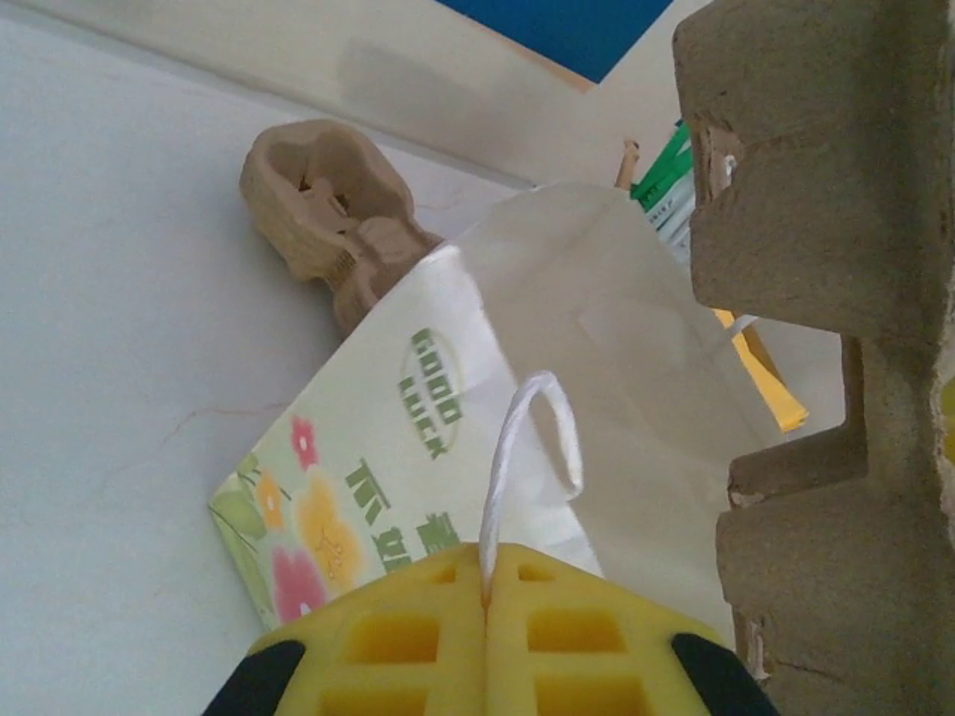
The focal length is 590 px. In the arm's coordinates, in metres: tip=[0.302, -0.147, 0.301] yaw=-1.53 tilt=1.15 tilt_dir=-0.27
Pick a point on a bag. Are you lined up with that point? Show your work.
Bag: pixel (448, 372)
Going straight down, the gripper lands at: (165, 700)
Gap right in the picture ≈ 0.018 m
Gap up in the picture ≈ 0.071 m
Picture right, in the arm's axes = (cos(yaw), sin(yaw)) = (cos(-1.53), sin(-1.53)) = (0.041, -0.999)
Picture up, in the arm's axes = (-sin(yaw), cos(yaw)) = (0.999, 0.041)
Move = gap right × picture right + gap up × picture up = 0.018 × (0.041, -0.999) + 0.071 × (0.999, 0.041) = (0.072, -0.015) m
New position = tip + move = (0.302, -0.147) + (0.072, -0.015) = (0.374, -0.162) m
Distance to move = √(0.072² + (-0.015)²) = 0.074 m
Lined up (within 0.02 m)? 0.074 ≥ 0.02, so no
